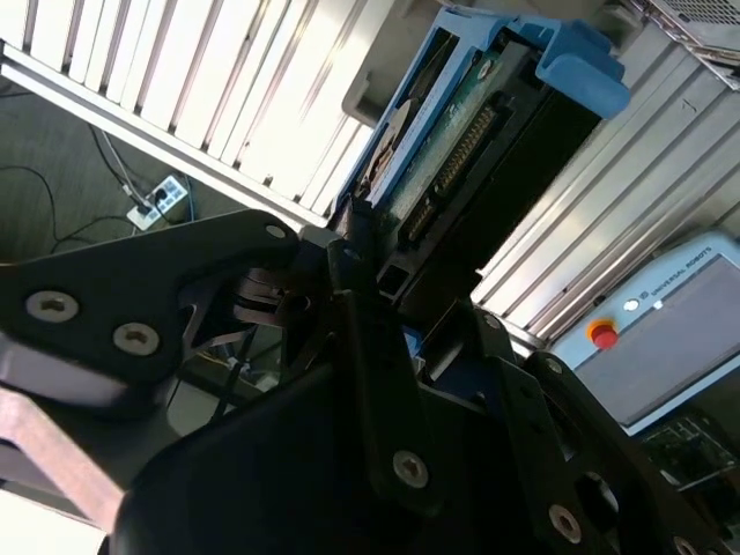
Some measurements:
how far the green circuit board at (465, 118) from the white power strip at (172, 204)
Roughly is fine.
Close to 1.51m.
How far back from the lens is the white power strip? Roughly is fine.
I'd say 1.47m.
